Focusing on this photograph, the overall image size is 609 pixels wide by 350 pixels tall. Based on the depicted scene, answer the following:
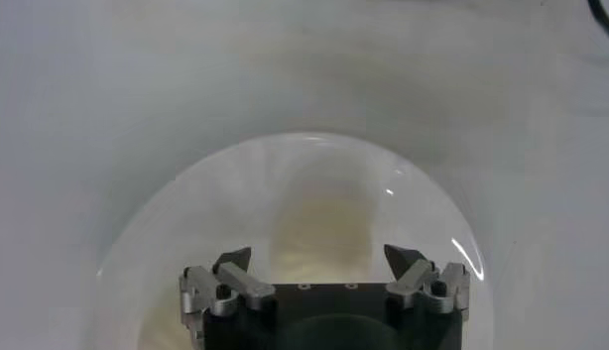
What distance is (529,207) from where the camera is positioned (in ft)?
0.99

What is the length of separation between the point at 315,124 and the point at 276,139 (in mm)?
39

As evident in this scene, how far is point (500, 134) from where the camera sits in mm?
296

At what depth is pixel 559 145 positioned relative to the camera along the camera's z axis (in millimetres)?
308

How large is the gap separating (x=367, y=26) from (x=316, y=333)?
24.0 cm

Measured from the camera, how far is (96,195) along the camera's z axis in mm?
233

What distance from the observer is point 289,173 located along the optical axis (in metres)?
0.25

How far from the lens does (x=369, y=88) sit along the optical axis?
0.893 ft

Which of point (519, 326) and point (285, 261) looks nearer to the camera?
point (285, 261)

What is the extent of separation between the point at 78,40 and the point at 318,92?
17.8cm

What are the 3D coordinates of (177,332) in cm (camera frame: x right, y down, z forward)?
(-9.4, 11.7, 23.9)

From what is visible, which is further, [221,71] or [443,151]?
[443,151]

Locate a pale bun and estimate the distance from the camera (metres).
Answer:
(327, 222), 0.259 metres

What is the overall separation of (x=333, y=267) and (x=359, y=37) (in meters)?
0.19

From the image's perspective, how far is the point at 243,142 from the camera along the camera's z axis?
9.91 inches

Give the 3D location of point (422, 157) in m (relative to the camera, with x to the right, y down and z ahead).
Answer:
(0.101, -0.015, 0.281)

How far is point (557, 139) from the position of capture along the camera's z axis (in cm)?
30.7
